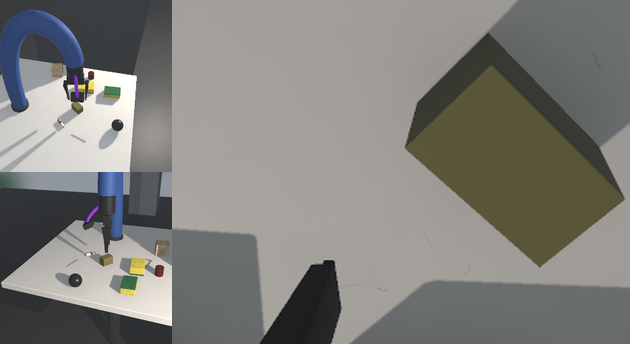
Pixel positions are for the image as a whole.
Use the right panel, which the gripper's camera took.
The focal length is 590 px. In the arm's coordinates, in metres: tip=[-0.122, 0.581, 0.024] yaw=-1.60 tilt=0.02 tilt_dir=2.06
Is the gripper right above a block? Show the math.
Block: pixel (511, 153)
Spot straight below the gripper: (509, 191)
Offset right in the image ~ 0.001 m
Offset up in the image ~ 0.012 m
Image right, in the arm's axes = (cos(yaw), sin(yaw)) = (cos(-1.60), sin(-1.60)) = (-0.029, -1.000)
Image up, in the arm's axes = (-sin(yaw), cos(yaw)) = (1.000, -0.029)
Move = offset right * image right + offset up * image up = 0.001 * (-0.029, -1.000) + 0.012 * (1.000, -0.029) = (0.012, -0.001) m
Target = tip + move = (-0.122, 0.581) + (0.012, -0.001) = (-0.110, 0.580) m
Distance to move = sqrt(0.012**2 + (-0.001)**2) = 0.012 m
Lined up (within 0.02 m)? 0.012 < 0.02, so yes
